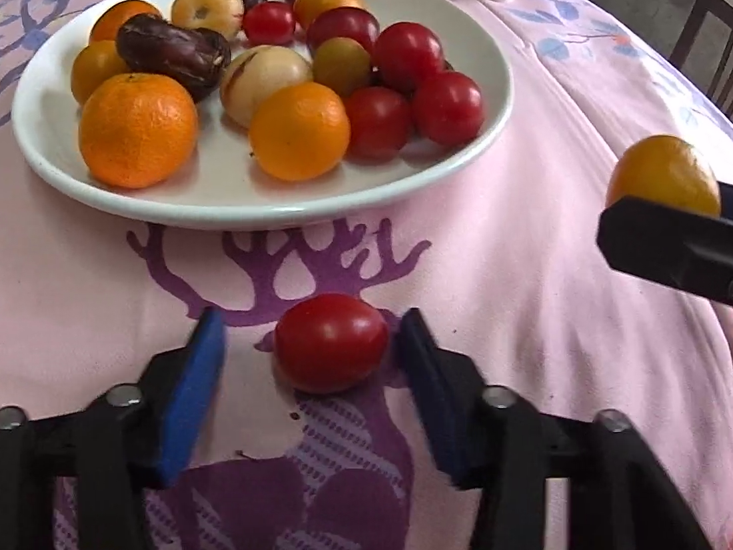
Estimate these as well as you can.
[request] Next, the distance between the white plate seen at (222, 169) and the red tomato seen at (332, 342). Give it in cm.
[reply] 8.8 centimetres
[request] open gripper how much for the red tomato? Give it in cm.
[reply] 3.2 centimetres
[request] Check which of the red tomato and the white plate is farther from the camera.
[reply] the white plate
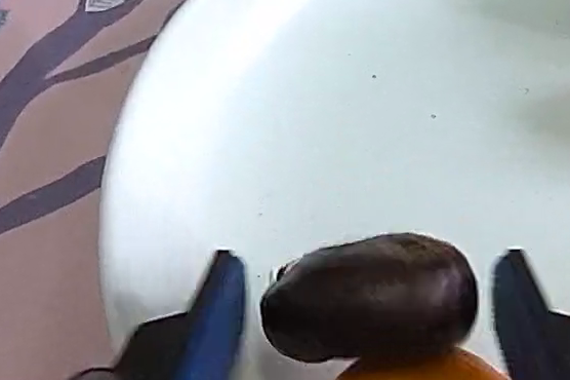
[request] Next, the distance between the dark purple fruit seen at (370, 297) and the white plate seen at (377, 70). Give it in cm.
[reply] 11.1 centimetres
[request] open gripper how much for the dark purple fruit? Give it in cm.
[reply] 2.3 centimetres
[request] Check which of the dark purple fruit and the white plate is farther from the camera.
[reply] the white plate
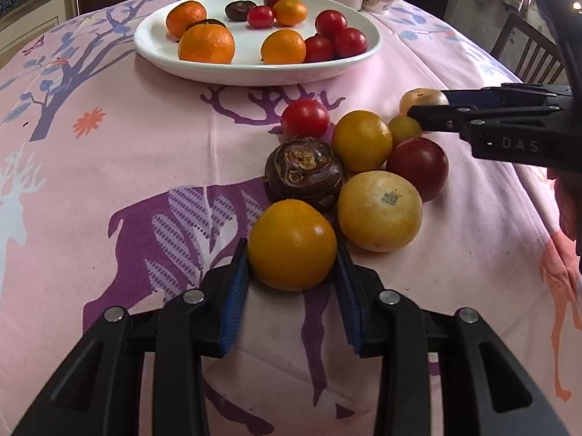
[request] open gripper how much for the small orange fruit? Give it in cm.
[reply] 3.6 centimetres
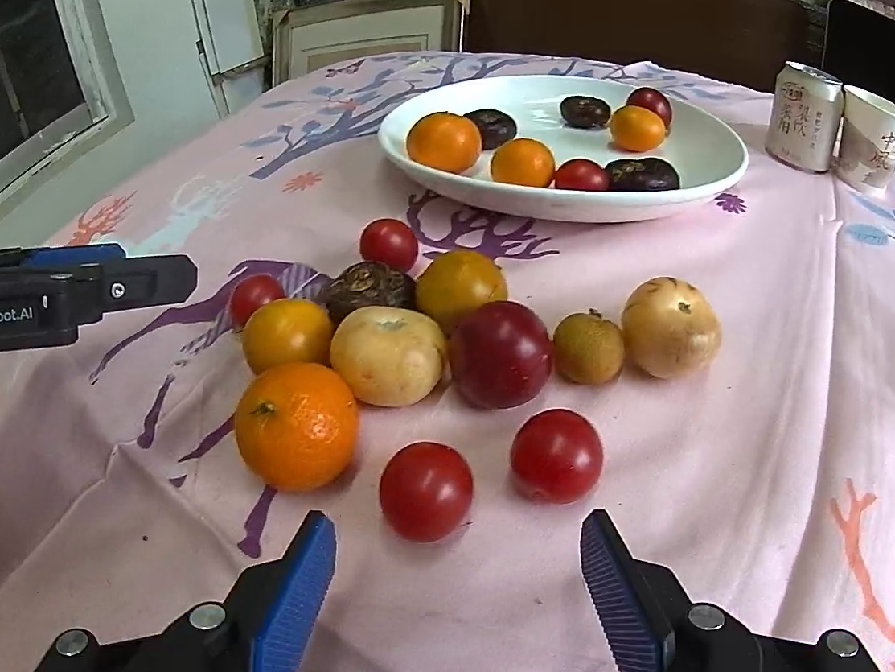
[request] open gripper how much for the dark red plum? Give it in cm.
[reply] 3.7 centimetres
